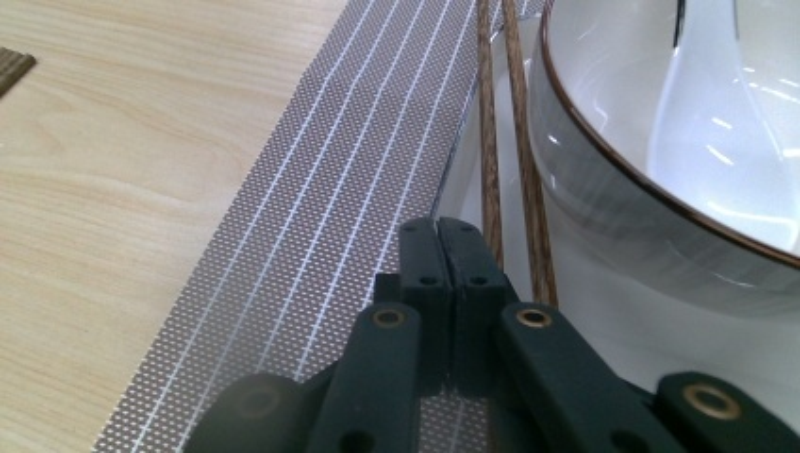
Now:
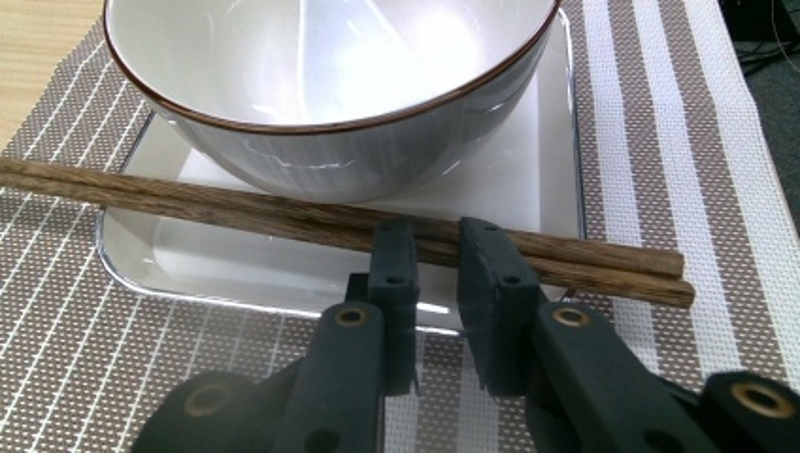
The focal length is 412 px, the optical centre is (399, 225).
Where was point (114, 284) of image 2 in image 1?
hidden
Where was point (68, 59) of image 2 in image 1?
[311, 69]
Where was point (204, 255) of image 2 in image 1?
hidden
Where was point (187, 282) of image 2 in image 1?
hidden
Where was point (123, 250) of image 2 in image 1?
hidden
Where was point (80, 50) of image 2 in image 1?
[320, 59]
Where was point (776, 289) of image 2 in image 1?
out of view
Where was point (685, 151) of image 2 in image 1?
out of view
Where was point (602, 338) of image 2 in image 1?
on the gripper
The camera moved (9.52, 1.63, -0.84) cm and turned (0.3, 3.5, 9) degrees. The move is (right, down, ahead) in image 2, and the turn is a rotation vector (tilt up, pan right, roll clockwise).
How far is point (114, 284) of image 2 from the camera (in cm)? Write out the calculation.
Same point in image 1: hidden, so can't triangulate
Depth ≈ 14.0 cm
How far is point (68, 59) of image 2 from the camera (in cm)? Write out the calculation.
Same point in image 1: (311, 69)
Lens distortion: small
Corrected for the turn = (311, 69) rotated by (-0.3, -3.5, -9) degrees = (261, 87)
Shift in x = 261 - 68 = 193 px
Pixels from centre = 261 - 399 = -138 px
Depth = (focal length × move right - pixels from centre × move ahead) / shift = (412 × 9.52 - (-138) × (-0.84)) / 193 = (3922.24 - 115.92) / 193 = 3806.32 / 193 = 19.7 cm
